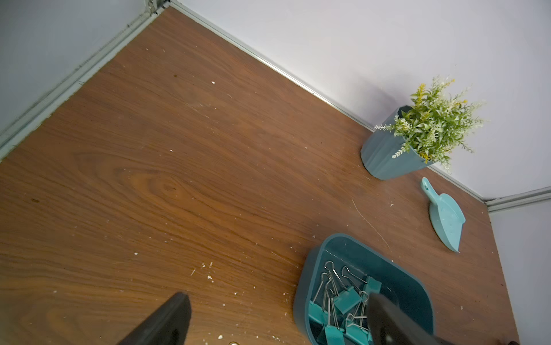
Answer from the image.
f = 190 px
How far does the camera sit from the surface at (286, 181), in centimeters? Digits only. 39.4
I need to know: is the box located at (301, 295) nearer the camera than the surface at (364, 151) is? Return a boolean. True
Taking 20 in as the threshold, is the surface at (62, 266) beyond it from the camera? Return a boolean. False
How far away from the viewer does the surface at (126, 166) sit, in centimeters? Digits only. 29.4
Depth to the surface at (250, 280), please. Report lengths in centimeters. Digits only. 30.7
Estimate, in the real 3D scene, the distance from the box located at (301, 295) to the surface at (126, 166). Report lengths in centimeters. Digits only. 32.1
